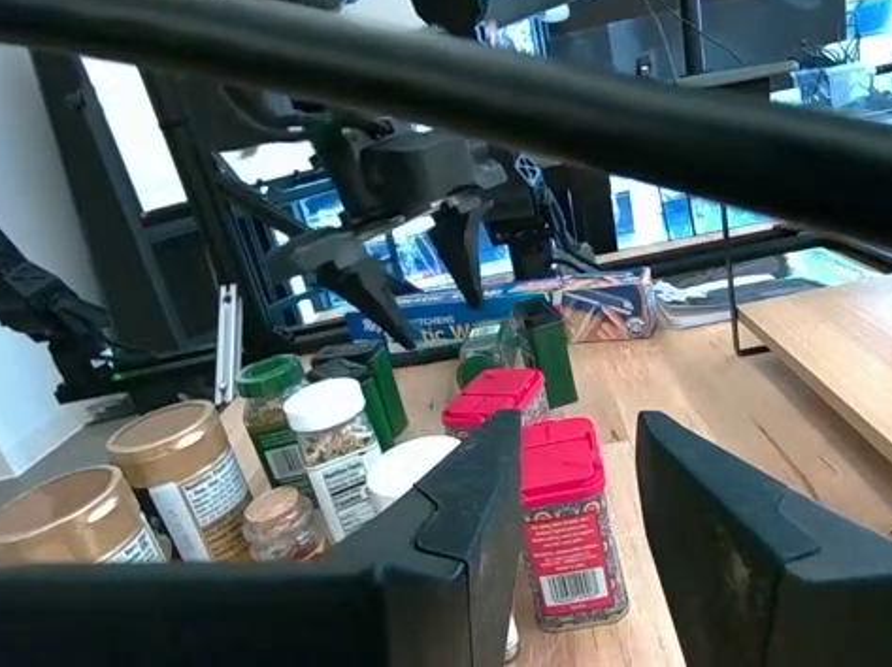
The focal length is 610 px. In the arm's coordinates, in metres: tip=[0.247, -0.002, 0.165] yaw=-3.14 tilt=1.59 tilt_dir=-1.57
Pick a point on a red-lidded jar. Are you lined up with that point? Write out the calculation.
Red-lidded jar: pixel (559, 517)
Spot straight below the gripper: below the image
Offset right in the image ≈ -0.017 m
Offset up in the image ≈ 0.132 m
Image right, in the arm's axes = (cos(yaw), sin(yaw)) = (cos(-3.14), sin(-3.14)) = (-1.000, -0.002)
Image up, in the arm's axes = (-sin(yaw), cos(yaw)) = (0.002, -1.000)
Move = offset right · image right + offset up · image up = -0.017 · (-1.000, -0.002) + 0.132 · (0.002, -1.000) = (0.017, -0.132) m
New position = tip + move = (0.247, -0.002) + (0.017, -0.132) = (0.264, -0.134) m
Distance to move = √(0.017² + (-0.132)²) = 0.133 m
Lined up (within 0.02 m)? 0.133 ≥ 0.02, so no
